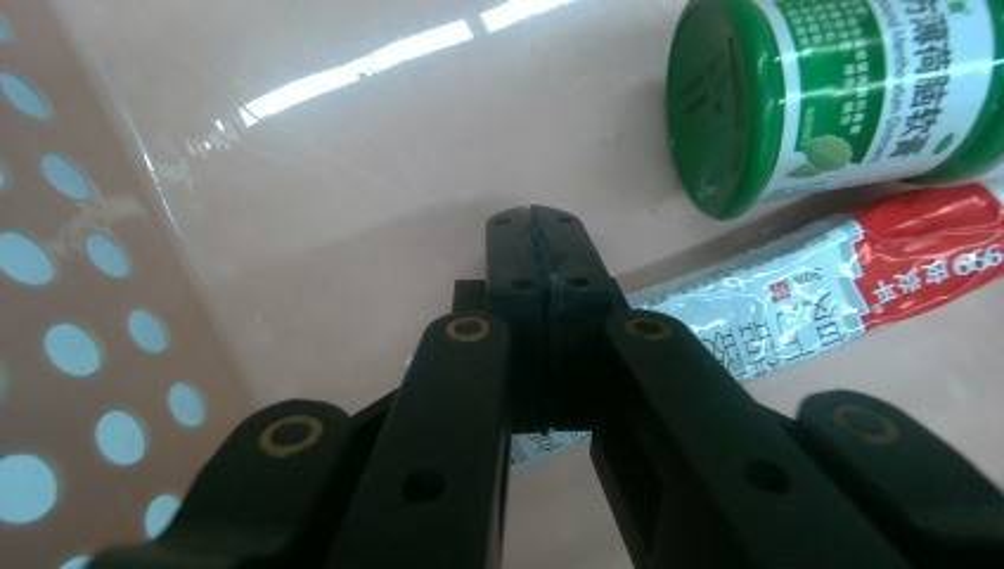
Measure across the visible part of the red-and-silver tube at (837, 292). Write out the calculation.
True size ≈ 2.4 cm
Opposite edges: (811, 223), (854, 336)
Size in pixels = sqrt((854 - 811)^2 + (336 - 223)^2) = 121 px
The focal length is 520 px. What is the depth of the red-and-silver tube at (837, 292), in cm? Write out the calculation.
Distance from the camera = focal length * true size / size in pixels = 520 * 2.4 / 121 = 10.3 cm
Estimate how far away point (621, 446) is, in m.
0.072
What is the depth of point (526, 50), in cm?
11.0
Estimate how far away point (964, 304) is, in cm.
11.7
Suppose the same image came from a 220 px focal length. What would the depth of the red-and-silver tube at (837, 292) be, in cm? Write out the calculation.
Distance from the camera = focal length * true size / size in pixels = 220 * 2.4 / 121 = 4.4 cm
